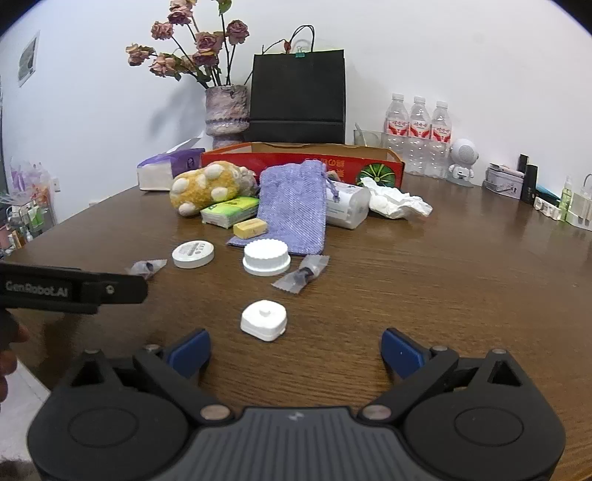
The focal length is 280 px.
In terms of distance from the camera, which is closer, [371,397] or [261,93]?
[371,397]

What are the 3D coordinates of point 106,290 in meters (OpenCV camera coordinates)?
(-0.105, 0.013, 0.123)

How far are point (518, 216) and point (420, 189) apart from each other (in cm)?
23.4

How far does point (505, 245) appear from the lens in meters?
0.298

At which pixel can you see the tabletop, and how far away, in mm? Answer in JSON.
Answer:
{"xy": [444, 296], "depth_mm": 203}

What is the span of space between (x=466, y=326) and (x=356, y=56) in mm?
782

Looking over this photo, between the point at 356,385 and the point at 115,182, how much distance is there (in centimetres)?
131.2

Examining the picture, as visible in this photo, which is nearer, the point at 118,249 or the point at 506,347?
the point at 506,347

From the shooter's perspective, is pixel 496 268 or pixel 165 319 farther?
pixel 496 268

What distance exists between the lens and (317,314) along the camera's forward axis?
0.614 ft

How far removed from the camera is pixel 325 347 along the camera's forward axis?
0.160 meters

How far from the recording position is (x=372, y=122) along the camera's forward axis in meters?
0.699

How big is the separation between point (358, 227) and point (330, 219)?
1.40 inches

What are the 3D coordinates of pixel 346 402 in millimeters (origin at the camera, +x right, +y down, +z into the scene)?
(25, 69, 126)

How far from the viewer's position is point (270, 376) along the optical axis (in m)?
0.141

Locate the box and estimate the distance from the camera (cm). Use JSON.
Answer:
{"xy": [281, 158], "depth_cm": 39.4}

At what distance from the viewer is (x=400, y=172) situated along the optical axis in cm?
36.8

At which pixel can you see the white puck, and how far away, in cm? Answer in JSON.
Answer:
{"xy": [264, 319], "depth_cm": 16.7}

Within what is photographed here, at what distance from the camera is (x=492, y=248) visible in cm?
28.9

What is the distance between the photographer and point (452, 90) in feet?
1.902
